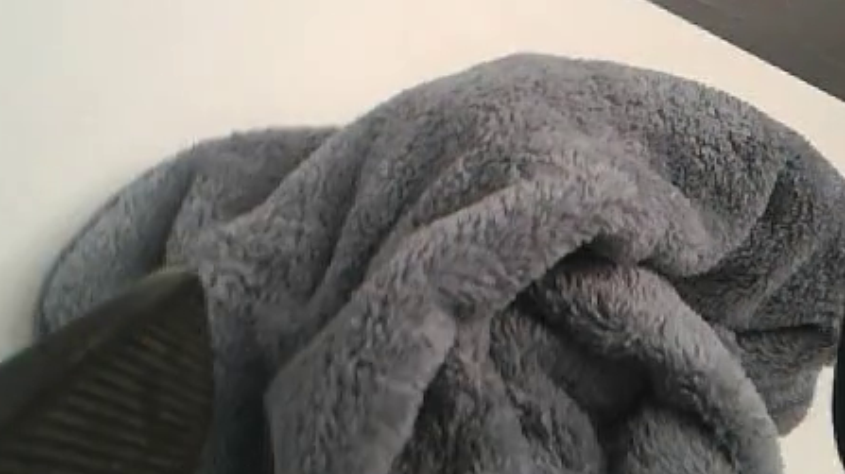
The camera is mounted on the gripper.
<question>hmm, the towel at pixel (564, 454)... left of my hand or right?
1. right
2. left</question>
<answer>1</answer>
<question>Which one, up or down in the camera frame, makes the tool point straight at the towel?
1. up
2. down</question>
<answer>2</answer>
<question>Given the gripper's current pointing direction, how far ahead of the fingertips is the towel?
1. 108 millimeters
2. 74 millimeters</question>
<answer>2</answer>
